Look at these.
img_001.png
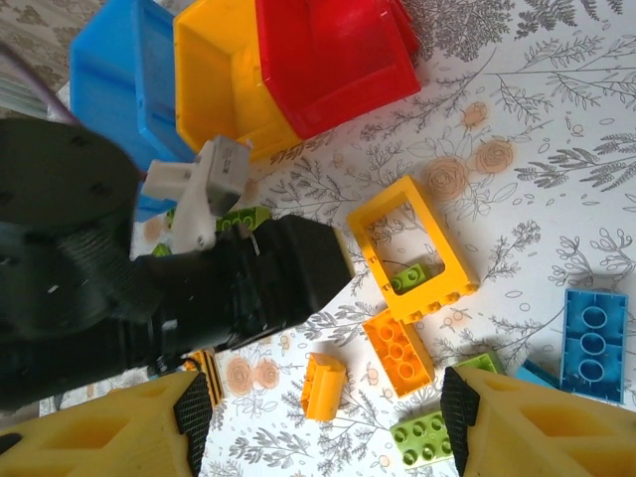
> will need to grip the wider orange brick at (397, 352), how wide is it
Approx. 37 millimeters
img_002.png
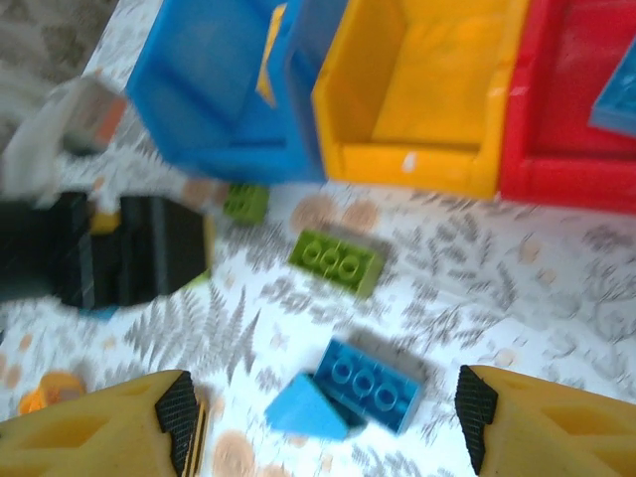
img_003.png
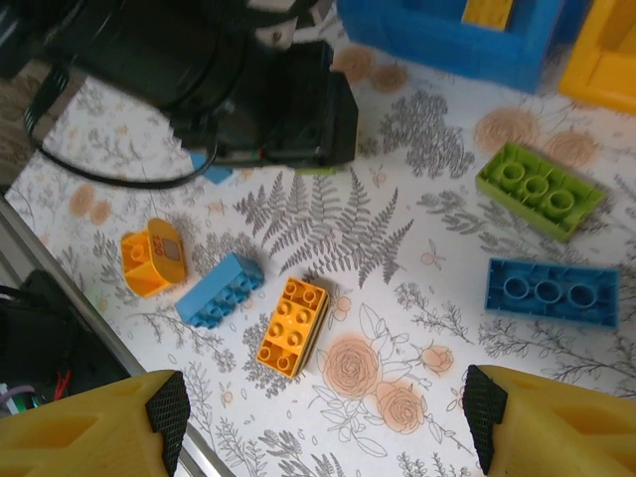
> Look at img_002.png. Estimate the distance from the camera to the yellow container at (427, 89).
Approx. 310 millimeters
